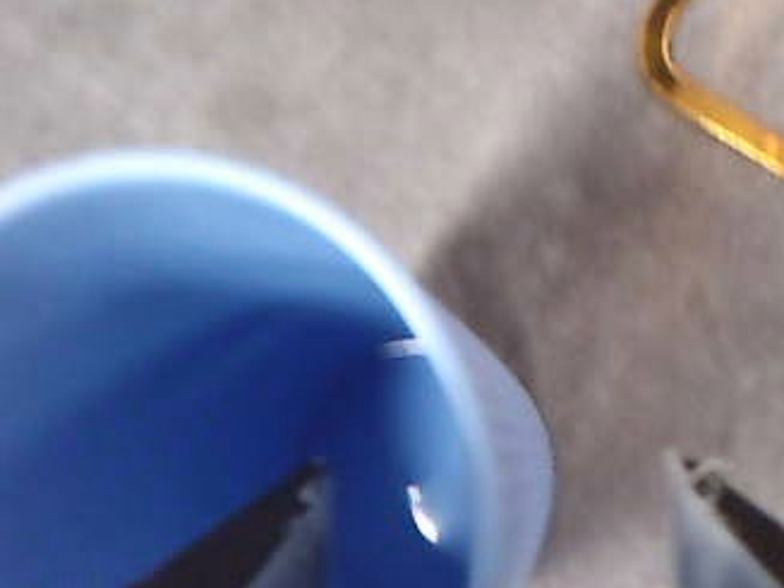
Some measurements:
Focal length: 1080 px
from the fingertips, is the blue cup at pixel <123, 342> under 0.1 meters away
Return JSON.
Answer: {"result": true}
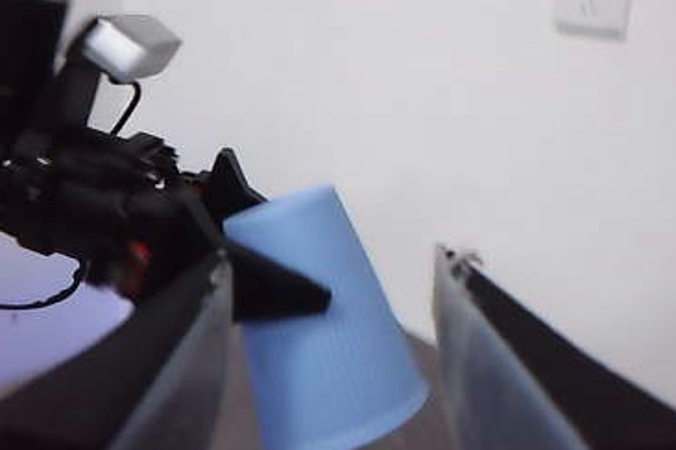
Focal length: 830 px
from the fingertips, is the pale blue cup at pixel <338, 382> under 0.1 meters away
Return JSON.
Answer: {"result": false}
